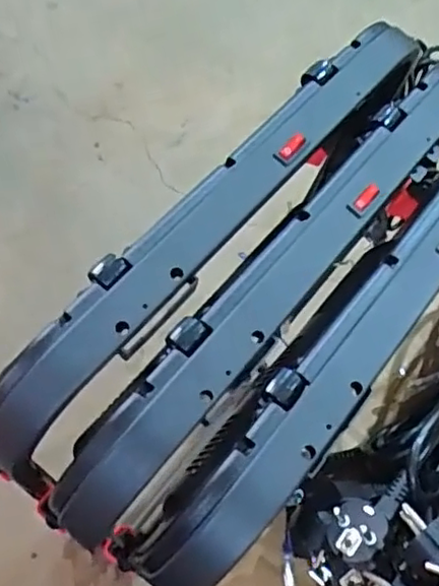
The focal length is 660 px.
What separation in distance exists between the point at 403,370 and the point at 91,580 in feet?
3.32

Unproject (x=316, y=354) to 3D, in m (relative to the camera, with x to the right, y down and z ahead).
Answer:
(0.060, 0.039, 0.405)

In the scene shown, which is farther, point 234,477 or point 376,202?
point 376,202

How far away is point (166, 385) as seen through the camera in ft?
1.29

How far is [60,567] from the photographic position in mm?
1333

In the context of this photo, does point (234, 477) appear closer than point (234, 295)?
Yes

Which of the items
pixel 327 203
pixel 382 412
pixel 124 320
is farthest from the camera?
pixel 382 412

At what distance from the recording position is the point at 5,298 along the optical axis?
1506mm

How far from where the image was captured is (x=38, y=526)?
1376 millimetres

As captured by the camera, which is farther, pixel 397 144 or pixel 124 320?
pixel 397 144

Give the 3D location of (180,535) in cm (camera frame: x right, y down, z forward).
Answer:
(-2.2, 14.0, 38.0)

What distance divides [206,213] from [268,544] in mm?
239

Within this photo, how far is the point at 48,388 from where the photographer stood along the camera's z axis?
0.40 meters

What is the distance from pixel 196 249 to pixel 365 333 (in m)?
0.12

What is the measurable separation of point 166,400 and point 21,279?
119.9 centimetres

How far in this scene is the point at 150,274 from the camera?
428 mm

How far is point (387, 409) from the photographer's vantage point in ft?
1.71

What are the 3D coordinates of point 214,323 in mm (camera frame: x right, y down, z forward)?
(-3, 19, 412)

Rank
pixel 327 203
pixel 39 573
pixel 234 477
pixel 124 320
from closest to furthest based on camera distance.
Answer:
pixel 234 477 → pixel 124 320 → pixel 327 203 → pixel 39 573

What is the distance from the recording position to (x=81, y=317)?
41.3cm

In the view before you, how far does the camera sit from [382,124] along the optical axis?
0.49m

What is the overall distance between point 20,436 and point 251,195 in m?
0.22

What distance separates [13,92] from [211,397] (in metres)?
1.72
